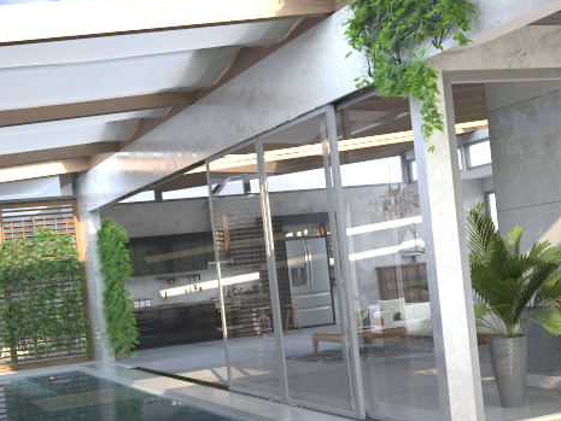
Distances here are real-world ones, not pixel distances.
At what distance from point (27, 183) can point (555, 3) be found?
1518 cm

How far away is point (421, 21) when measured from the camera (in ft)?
24.1

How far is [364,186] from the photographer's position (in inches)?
350

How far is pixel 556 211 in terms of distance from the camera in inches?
320

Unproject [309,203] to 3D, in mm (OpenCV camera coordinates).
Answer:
(266, -63, 9808)

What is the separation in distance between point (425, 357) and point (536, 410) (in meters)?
0.92

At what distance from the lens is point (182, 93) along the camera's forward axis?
12874 millimetres

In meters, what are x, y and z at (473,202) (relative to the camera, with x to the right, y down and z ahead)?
(1.42, -0.06, 7.88)

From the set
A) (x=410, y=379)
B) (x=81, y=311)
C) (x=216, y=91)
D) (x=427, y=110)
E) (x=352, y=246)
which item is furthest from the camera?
(x=81, y=311)

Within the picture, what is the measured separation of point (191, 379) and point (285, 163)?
4993 millimetres

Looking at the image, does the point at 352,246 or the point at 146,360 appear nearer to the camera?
the point at 352,246

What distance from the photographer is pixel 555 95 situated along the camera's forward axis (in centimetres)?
822

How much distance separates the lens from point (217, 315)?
22.3 metres

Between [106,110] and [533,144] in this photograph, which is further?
[106,110]

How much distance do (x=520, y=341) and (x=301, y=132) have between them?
3.04 m

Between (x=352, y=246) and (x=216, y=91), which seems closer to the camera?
(x=352, y=246)

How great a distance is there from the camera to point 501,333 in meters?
7.87

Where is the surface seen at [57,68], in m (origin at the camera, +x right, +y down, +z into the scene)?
(-2.17, -1.38, 10.60)

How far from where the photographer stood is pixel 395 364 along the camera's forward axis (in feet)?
28.2

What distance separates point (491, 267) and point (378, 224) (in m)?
1.16

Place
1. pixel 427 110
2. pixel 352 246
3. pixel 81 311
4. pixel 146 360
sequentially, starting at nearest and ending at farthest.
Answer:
pixel 427 110 < pixel 352 246 < pixel 146 360 < pixel 81 311

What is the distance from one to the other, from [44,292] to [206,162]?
825 centimetres

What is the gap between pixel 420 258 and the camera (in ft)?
26.5
